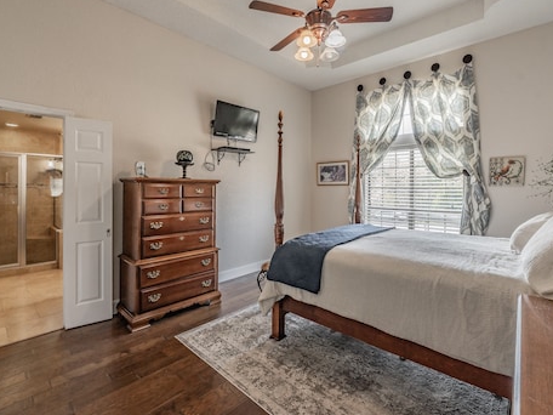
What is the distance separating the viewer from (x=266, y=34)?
3791mm

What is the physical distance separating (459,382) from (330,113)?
4.26 meters

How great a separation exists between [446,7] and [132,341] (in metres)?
4.74

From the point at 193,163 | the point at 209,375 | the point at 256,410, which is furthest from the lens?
the point at 193,163

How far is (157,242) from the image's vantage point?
121 inches

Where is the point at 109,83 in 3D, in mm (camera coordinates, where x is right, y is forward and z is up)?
(-1729, 3171, 1311)

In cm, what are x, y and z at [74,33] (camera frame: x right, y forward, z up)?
(-194, 293, 170)

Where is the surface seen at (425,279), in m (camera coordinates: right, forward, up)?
(0.91, 1.80, -0.43)

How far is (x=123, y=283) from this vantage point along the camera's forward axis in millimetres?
3274

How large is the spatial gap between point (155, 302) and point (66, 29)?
9.00 feet

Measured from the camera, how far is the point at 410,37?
3553 mm

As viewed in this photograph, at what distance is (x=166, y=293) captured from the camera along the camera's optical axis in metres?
3.14

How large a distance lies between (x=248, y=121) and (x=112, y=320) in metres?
2.86

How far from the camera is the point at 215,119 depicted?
12.8ft

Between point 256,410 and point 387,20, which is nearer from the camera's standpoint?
point 256,410

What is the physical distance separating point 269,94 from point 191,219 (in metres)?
2.54

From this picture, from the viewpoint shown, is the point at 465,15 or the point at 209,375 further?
the point at 465,15

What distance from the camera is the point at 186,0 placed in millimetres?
3035

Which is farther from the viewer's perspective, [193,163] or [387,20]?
[193,163]

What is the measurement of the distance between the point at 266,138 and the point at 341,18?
2.48 m

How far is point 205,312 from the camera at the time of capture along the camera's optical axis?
327 centimetres

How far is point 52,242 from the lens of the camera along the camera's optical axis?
5370 mm

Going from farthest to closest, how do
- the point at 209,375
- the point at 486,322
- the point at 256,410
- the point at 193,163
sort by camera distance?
the point at 193,163, the point at 209,375, the point at 256,410, the point at 486,322
